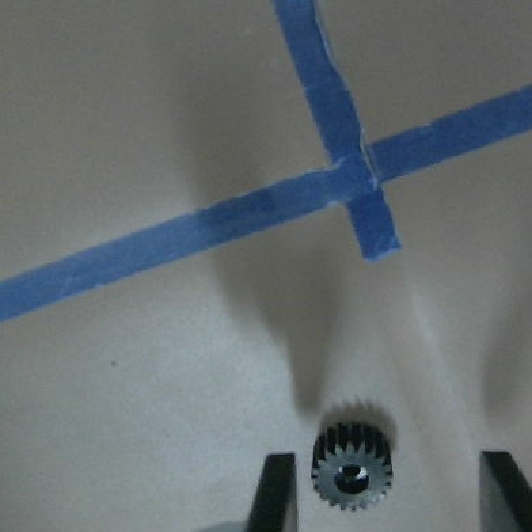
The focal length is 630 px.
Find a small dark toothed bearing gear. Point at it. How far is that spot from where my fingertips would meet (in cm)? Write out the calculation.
Where the fingertips would meet: pixel (387, 487), depth ≈ 16.0 cm
Small dark toothed bearing gear: pixel (352, 471), depth ≈ 16.9 cm
Ahead = object depth - fingertip depth = 16.9 - 16.0 = 0.9 cm
Right of the fingertips ≈ -0.9 cm
Down from the fingertips ≈ -0.1 cm
Total distance = √(ahead² + right² + down²) = √(0.9² + (-0.9)² + (-0.1)²) = 1.3 cm
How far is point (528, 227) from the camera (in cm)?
15.8
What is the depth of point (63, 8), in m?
0.141
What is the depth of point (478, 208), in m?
0.156
